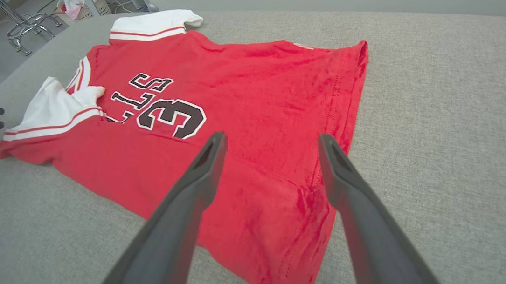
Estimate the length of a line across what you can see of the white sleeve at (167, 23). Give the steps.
Actual span ~ 16.5 cm
Edge pixels: (110, 33), (202, 18)
Apparent span = sqrt((202 - 110)**2 + (33 - 18)**2) = 93 px
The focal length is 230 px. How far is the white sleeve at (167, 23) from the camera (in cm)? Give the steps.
Distance from the camera = focal length * actual span / apparent span = 230 * 16.5 / 93 = 40.8 cm
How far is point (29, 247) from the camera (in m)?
0.23
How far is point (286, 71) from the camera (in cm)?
26.6
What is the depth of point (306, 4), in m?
0.57
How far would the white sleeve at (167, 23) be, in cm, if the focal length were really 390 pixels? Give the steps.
Distance from the camera = focal length * actual span / apparent span = 390 * 16.5 / 93 = 69.2 cm
